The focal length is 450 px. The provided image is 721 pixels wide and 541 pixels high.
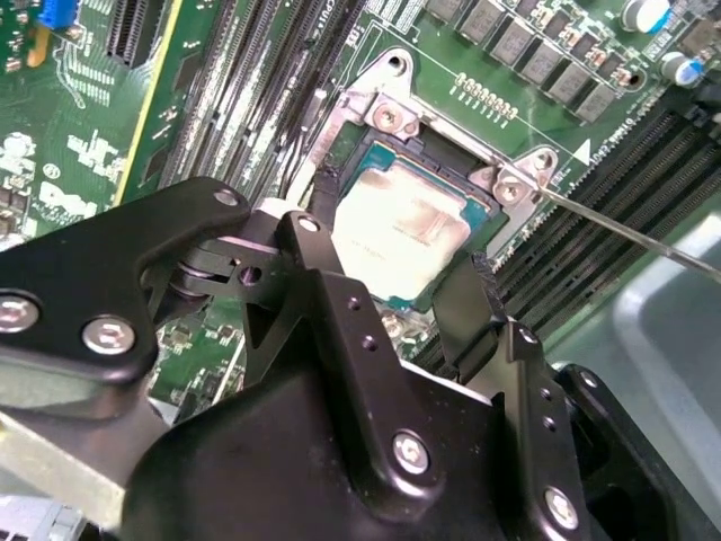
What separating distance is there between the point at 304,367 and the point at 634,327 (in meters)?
0.14

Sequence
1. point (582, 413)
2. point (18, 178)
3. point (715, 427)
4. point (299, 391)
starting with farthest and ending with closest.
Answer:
point (18, 178), point (715, 427), point (582, 413), point (299, 391)

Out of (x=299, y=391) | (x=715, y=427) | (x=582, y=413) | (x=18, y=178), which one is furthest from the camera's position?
(x=18, y=178)

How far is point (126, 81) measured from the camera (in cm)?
13.3

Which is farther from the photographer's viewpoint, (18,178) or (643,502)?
(18,178)

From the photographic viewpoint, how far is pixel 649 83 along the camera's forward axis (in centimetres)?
12.9

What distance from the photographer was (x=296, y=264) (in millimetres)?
99

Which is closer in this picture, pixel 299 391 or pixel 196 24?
pixel 299 391

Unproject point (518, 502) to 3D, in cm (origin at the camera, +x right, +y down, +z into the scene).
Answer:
(2.4, 3.5, 6.7)

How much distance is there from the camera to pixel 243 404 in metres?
0.07

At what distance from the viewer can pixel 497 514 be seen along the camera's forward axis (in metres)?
0.07

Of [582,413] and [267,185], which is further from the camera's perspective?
[267,185]

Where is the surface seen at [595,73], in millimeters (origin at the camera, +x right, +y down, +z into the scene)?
(68, -56, 127)

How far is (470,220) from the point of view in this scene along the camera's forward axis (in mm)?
150

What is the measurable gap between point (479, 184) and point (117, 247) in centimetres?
11.0

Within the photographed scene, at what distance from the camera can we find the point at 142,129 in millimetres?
106

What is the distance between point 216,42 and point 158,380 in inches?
6.15

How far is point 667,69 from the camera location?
0.406 feet

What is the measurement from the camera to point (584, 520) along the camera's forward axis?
0.07 metres

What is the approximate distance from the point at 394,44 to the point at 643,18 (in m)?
0.06

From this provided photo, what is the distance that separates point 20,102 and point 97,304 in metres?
0.11

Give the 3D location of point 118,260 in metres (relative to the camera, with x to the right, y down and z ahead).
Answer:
(-0.039, -0.001, 0.072)

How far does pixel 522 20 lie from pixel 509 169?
0.04 m
